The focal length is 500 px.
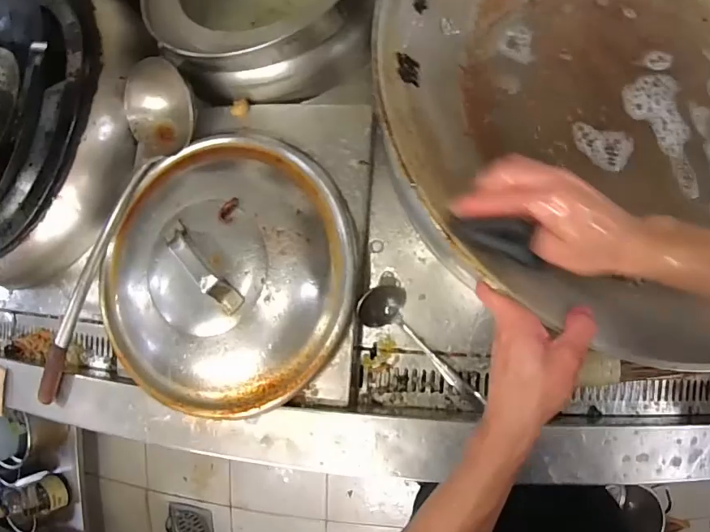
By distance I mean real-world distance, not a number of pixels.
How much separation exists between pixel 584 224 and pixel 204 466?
55.19 inches

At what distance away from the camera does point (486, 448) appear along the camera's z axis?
0.34 meters

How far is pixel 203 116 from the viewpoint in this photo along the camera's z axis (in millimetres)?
696

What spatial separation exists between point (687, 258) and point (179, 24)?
64.9cm

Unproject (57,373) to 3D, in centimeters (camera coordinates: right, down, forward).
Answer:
(-44.1, 14.8, 63.1)

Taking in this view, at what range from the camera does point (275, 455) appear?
23.57 inches

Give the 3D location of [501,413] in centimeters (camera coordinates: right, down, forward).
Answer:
(10.5, 10.6, 34.1)

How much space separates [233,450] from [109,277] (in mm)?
293

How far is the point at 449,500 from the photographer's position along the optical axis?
1.137 feet

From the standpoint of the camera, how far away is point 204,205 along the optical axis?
24.77 inches

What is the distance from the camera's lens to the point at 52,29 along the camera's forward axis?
61.5 centimetres

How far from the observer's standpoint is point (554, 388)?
0.33 m

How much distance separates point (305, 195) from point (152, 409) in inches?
13.72

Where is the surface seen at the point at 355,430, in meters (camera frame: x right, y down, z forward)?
(-0.002, 0.199, 0.591)

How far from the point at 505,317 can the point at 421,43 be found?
0.27 meters

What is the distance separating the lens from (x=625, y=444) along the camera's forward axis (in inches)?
20.54

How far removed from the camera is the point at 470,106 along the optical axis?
48.6 centimetres
